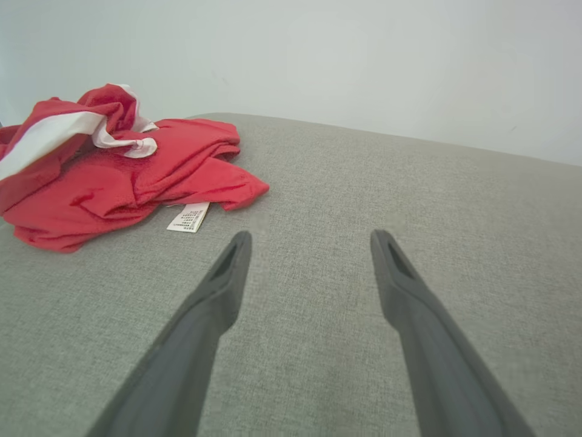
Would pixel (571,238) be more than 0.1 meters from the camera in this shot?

yes

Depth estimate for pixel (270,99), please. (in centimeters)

63.2 centimeters from the camera.

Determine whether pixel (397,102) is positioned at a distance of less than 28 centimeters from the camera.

no

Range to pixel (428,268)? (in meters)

About 0.213 meters.

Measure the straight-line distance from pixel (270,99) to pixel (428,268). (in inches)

20.8 inches or so.

